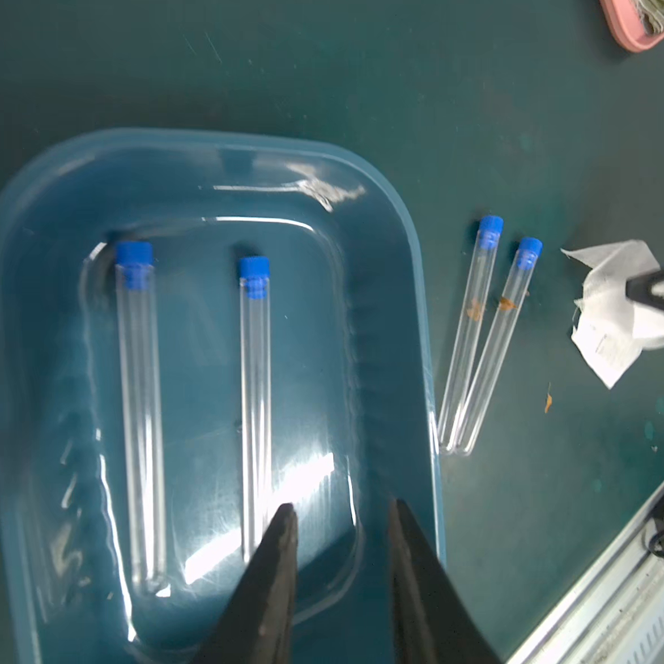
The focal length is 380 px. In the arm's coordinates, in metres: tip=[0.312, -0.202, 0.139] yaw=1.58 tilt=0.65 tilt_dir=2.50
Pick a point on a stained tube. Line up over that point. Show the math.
Stained tube: at (468, 338)
Where the gripper would land: (248, 420)
Offset right in the image ~ 0.155 m
Offset up in the image ~ 0.039 m
Image right, in the arm's axes = (cos(yaw), sin(yaw)) = (cos(1.58), sin(1.58)) = (-0.009, 1.000)
Image up, in the arm's axes = (-sin(yaw), cos(yaw)) = (-1.000, -0.009)
Move = offset right * image right + offset up * image up = 0.155 * (-0.009, 1.000) + 0.039 * (-1.000, -0.009) = (-0.040, 0.155) m
Goal = tip + move = (0.312, -0.202) + (-0.040, 0.155) = (0.272, -0.047) m
Distance to move = sqrt((-0.040)**2 + 0.155**2) = 0.160 m
Lined up already (within 0.02 m)? 0.160 >= 0.02, so no
